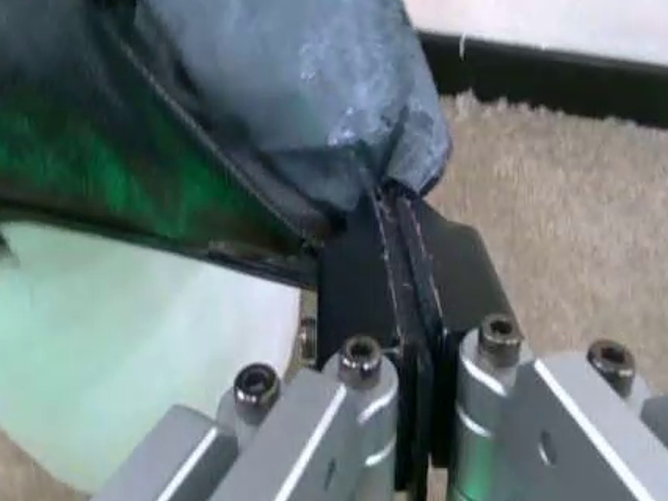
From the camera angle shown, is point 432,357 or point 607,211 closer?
point 432,357

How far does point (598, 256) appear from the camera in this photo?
0.43 m

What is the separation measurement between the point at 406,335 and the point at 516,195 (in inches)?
15.72

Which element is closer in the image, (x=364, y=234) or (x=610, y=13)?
(x=364, y=234)

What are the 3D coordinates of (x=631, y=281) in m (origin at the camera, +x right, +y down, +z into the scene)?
(0.246, 0.019, 0.420)

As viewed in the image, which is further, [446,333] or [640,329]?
[640,329]

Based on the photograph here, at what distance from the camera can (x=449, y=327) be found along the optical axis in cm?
9.6

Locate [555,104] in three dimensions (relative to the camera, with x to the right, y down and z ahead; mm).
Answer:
(225, -111, 507)

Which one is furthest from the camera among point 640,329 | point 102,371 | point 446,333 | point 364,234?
point 640,329

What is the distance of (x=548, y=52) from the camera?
481mm

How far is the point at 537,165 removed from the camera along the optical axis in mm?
481

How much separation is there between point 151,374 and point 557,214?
36.6 centimetres

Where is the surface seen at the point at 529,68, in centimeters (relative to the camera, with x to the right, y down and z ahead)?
(19.1, -13.4, 49.0)

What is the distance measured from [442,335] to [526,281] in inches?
13.79

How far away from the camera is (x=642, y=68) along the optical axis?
475 mm

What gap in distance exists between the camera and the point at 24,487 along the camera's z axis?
314 mm

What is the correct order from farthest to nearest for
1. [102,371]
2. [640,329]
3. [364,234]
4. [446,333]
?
[640,329] > [102,371] > [364,234] > [446,333]

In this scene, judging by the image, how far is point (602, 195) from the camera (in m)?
0.47

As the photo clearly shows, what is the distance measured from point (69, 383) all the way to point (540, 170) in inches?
16.38

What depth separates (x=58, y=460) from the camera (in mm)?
272

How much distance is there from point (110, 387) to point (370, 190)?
6.17 inches

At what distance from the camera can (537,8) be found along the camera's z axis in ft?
1.50

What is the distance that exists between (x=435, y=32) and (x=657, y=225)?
240 mm
